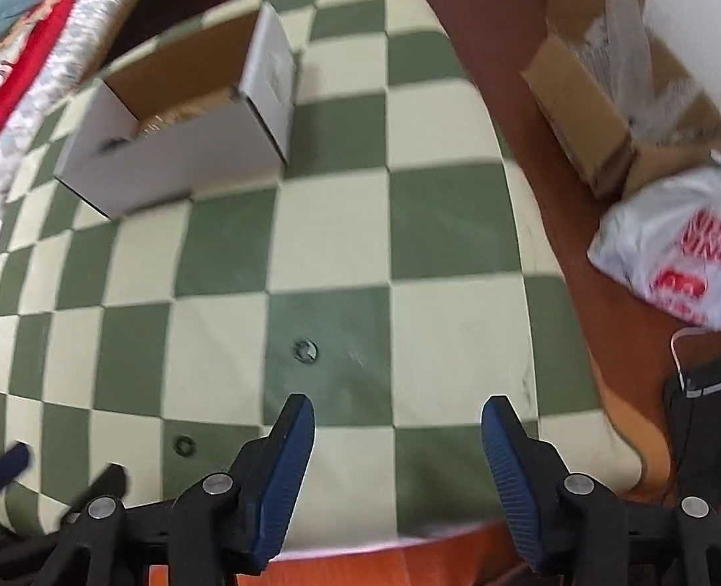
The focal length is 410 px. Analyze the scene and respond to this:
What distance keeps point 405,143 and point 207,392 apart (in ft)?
0.680

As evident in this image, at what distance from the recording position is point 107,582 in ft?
0.150

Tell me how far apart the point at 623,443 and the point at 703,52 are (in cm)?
76.5

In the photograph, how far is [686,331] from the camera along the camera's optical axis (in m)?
0.549

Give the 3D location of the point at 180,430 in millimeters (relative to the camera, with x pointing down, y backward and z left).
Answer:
(86, -232, 116)

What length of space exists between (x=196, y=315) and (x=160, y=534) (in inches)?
8.04

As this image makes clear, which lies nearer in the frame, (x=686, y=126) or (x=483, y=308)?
(x=483, y=308)

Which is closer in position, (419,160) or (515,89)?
(419,160)

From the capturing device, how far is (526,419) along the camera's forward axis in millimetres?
193

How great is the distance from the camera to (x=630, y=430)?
206 mm

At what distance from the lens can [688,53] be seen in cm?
49.4

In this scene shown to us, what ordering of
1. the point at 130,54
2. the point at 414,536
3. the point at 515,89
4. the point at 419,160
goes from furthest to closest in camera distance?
the point at 515,89 > the point at 130,54 > the point at 419,160 > the point at 414,536

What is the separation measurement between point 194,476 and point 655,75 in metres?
0.955

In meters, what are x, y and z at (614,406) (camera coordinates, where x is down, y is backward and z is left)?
(0.077, -0.230, -0.170)

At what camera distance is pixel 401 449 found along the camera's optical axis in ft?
0.661

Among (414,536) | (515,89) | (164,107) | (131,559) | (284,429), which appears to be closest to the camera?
(131,559)

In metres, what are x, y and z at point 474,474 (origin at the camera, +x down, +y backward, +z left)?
(0.093, -0.189, -0.057)

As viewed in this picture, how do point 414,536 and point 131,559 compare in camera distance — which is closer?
point 131,559

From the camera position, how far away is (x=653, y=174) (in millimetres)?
517

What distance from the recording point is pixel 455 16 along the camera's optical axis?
95.6 centimetres

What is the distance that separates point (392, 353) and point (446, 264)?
0.059 metres

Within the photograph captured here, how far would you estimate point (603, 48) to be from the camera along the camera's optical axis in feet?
2.036

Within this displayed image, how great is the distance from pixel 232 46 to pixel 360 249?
22.1 cm
